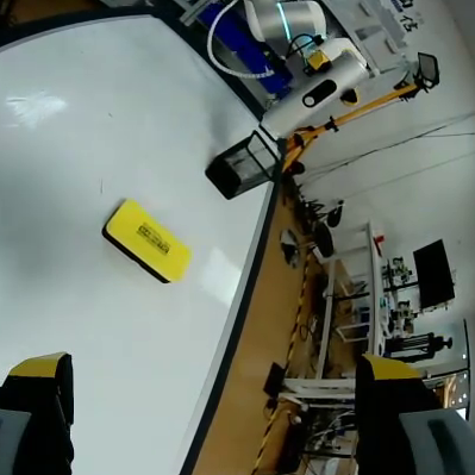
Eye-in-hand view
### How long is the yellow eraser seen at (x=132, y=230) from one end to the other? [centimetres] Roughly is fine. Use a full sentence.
The overall length of the yellow eraser seen at (x=132, y=230) works out to 11 cm.

